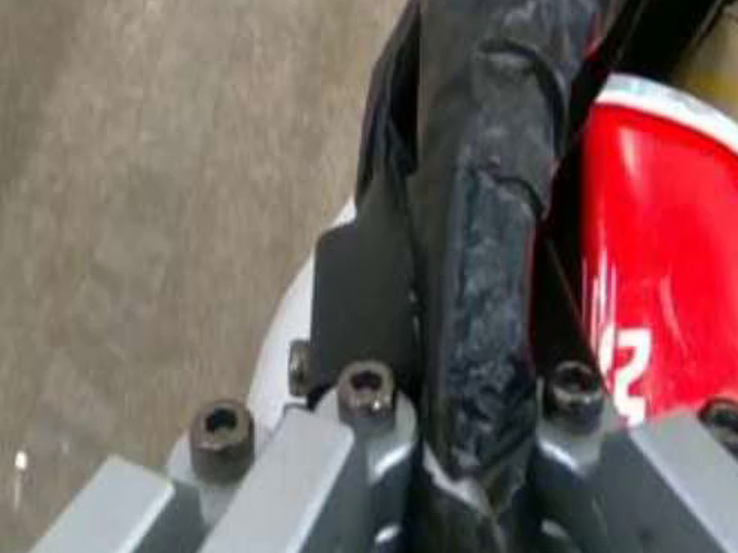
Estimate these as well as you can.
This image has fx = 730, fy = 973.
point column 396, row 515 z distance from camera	10 cm
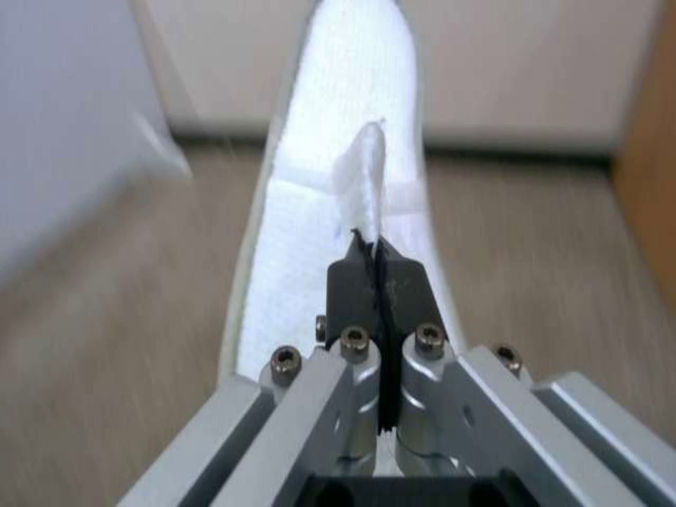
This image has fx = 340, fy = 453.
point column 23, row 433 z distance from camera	52 cm
